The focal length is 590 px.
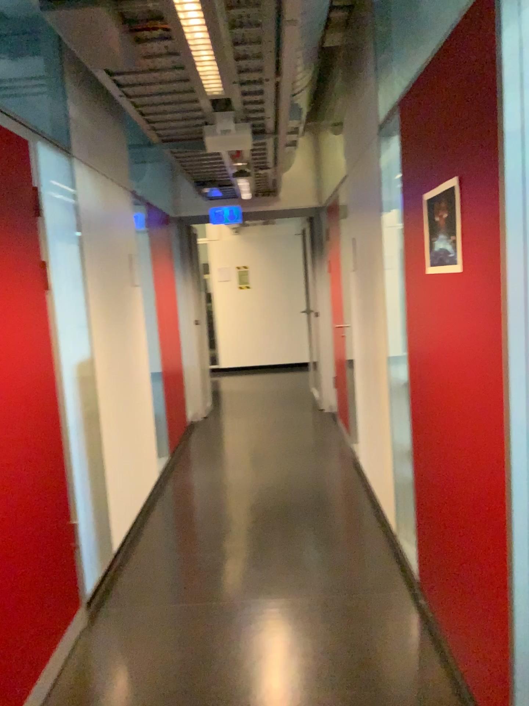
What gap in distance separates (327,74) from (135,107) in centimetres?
120

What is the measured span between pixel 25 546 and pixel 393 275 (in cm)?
198

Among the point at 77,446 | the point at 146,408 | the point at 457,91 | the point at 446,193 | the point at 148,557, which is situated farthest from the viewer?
the point at 146,408

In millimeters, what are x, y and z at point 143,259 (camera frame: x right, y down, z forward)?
(-982, -703, 4820)

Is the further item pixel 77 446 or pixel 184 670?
pixel 77 446

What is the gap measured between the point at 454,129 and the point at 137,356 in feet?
10.2

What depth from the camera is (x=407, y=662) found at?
2227mm

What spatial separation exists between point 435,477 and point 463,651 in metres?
0.55

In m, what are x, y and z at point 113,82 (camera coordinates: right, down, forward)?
(-0.64, -1.12, 2.51)

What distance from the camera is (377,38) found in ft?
9.89

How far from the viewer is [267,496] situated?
13.1 ft

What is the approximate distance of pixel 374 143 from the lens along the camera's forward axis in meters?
2.98

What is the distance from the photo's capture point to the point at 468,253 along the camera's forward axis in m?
1.60

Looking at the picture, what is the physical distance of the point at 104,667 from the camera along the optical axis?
2314 millimetres

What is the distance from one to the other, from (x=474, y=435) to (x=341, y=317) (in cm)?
290

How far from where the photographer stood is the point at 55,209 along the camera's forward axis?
2.69 meters

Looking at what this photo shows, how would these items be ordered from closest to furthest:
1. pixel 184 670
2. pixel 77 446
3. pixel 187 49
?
pixel 187 49 → pixel 184 670 → pixel 77 446

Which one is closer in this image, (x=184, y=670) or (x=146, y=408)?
(x=184, y=670)

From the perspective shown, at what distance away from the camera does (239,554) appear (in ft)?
10.5

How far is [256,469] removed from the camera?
458cm

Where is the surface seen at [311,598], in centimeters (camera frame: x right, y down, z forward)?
(22, 116, 271)

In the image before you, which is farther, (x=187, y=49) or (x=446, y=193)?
(x=187, y=49)

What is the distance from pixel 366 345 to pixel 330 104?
148 centimetres
